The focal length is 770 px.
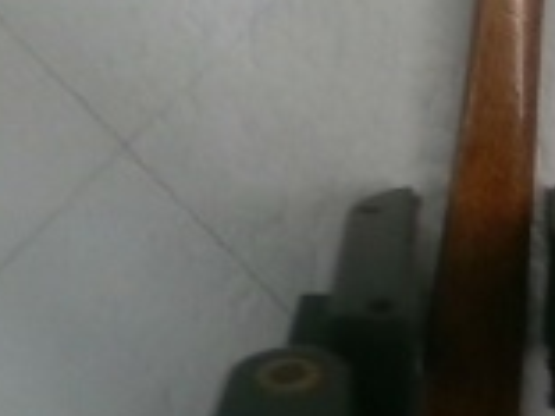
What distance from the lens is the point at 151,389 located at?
11.7 cm

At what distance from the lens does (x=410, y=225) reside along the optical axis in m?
0.09

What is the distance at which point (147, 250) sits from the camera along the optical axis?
11.6cm

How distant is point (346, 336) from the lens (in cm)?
7.1

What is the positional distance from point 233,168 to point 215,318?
2.2cm

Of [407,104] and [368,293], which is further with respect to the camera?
[407,104]

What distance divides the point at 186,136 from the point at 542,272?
5.3cm

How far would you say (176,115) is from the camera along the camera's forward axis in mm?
113

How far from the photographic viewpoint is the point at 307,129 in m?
0.11

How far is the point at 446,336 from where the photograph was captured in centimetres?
9.0

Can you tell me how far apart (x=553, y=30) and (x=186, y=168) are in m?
0.06

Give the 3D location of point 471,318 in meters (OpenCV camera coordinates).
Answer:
(0.023, 0.013, 0.090)

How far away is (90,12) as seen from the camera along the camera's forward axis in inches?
4.50

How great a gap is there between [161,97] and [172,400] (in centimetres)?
4.4

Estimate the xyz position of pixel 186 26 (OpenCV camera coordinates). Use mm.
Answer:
(-12, -25, 112)

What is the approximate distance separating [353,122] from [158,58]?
1.14 inches

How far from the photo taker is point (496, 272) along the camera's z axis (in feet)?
0.29

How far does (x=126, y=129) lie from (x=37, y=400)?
0.04 meters

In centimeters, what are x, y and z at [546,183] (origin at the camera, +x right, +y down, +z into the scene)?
(3.6, -0.3, 9.9)

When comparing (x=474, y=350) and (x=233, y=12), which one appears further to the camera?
(x=233, y=12)

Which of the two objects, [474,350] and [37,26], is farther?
[37,26]
